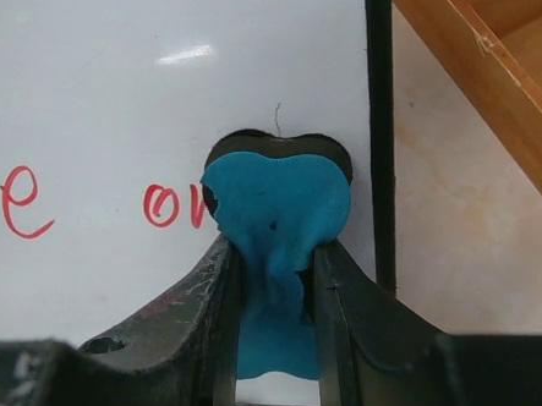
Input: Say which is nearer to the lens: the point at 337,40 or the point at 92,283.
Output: point at 337,40
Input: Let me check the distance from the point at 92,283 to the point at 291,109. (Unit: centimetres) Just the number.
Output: 10.1
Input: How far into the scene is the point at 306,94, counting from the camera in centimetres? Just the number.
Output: 13.6
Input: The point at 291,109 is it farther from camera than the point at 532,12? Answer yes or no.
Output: No
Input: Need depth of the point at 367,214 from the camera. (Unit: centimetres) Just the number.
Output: 14.8
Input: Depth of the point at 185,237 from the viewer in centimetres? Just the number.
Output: 17.5
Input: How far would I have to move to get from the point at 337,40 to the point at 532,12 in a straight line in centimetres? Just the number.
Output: 18.8
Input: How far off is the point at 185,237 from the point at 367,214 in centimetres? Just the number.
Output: 6.2
